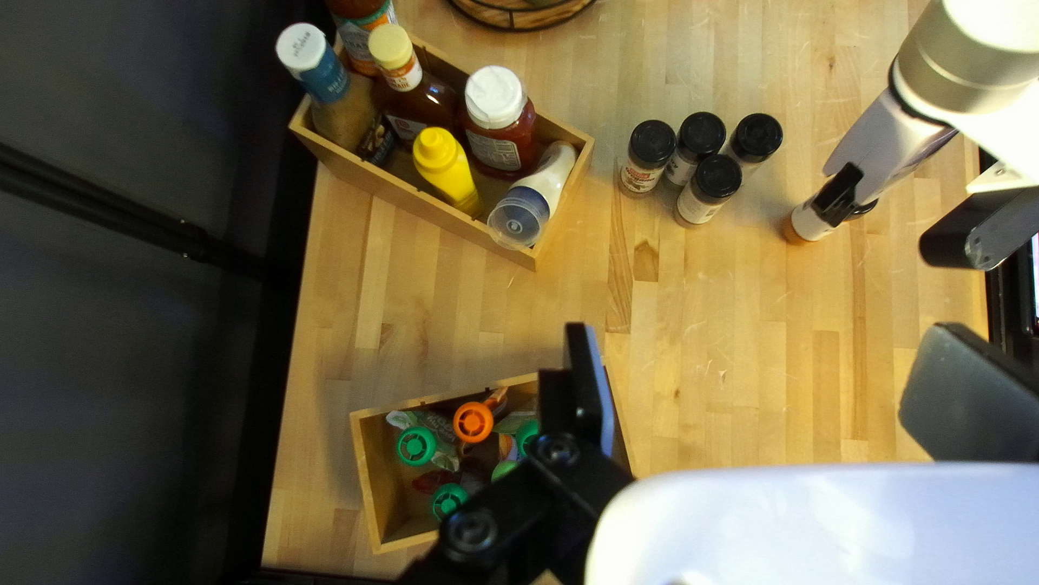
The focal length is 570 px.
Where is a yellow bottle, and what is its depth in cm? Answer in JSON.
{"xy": [441, 163], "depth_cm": 52.2}
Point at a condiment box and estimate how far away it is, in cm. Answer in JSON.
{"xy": [395, 183], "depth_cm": 57.2}
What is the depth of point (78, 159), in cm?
55.5
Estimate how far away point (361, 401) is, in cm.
63.7
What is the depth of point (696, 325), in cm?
63.0
